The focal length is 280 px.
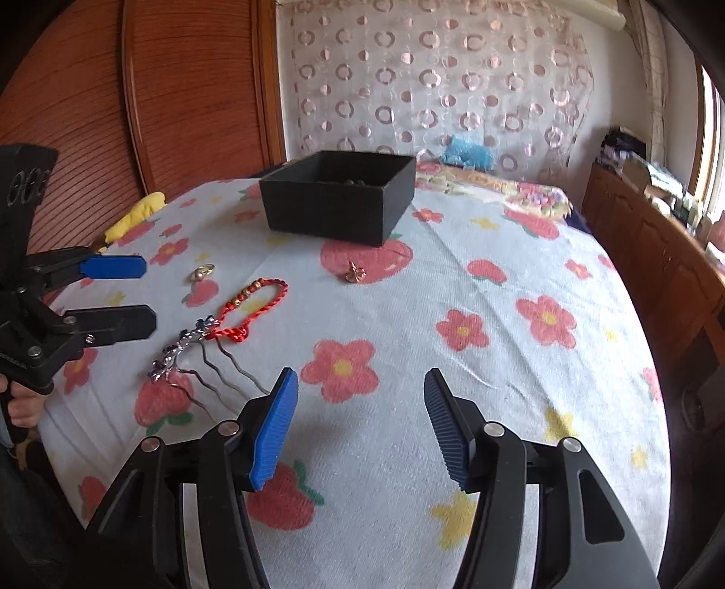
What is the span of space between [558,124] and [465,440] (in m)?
2.207

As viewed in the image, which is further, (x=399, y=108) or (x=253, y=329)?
(x=399, y=108)

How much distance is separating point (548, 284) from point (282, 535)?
0.853 feet

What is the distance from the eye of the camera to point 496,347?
16.2 cm

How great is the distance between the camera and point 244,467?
6.2 cm

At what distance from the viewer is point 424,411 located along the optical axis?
0.444ft

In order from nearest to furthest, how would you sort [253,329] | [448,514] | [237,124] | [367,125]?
[448,514] → [253,329] → [237,124] → [367,125]

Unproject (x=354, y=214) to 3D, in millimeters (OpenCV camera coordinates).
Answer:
(-6, -78, 230)

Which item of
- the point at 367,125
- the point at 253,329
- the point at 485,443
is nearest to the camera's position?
the point at 485,443

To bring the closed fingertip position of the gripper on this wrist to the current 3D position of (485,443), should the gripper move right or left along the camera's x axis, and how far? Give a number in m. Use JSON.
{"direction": "right", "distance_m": 0.035}

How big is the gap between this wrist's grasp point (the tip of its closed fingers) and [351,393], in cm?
2.0

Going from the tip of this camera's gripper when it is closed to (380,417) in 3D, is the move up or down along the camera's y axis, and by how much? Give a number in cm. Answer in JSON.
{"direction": "down", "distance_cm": 2.1}

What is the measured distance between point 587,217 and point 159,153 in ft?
8.266

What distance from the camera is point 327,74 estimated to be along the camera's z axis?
159.8 centimetres

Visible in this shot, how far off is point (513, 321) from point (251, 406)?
17.2cm

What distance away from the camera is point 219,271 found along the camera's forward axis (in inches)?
9.09

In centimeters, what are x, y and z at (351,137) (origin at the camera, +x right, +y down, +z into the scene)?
(-7.9, -133.5, 193.0)

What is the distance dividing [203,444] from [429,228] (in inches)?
10.44

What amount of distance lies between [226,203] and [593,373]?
0.462 m

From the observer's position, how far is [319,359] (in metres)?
0.161

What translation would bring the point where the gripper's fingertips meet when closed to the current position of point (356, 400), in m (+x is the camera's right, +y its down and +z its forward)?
(-0.004, 0.014, 0.012)

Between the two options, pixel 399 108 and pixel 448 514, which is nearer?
pixel 448 514

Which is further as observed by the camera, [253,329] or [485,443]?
[253,329]

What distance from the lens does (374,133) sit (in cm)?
186.1

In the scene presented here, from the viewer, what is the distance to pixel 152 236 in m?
0.306

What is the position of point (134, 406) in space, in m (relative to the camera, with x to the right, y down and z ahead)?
(-0.150, 0.067, 0.130)

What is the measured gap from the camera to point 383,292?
0.664 feet
